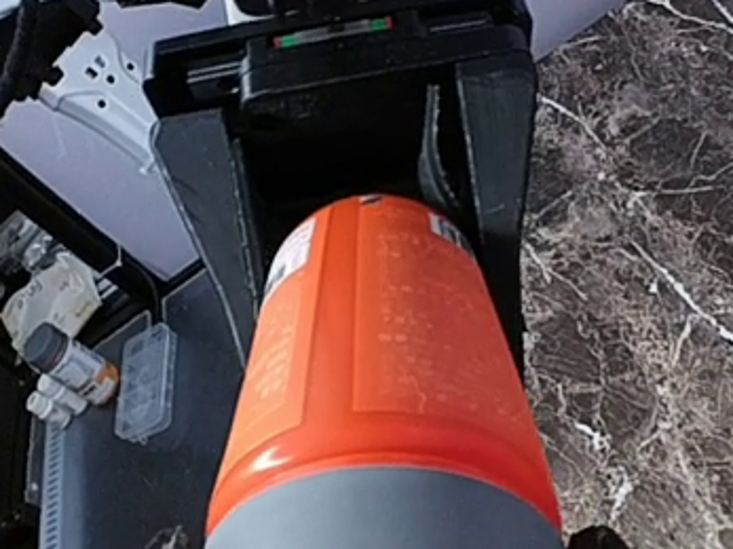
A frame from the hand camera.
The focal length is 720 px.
[request] How far does the camera sit from pixel (687, 43) in inches?
[reply] 23.4 inches
[request] Q: distance between pixel (448, 235) and pixel (499, 547) in inches?
[reply] 3.2 inches
[request] Need to know how much deeper pixel (565, 419) is than pixel (165, 106). Give it in inches.
[reply] 12.1 inches
[request] is pixel (425, 229) nearer to camera compared to pixel (499, 547)
[reply] no
[request] What's the depth of pixel (155, 383) in this frame in inches?
[reply] 29.0 inches
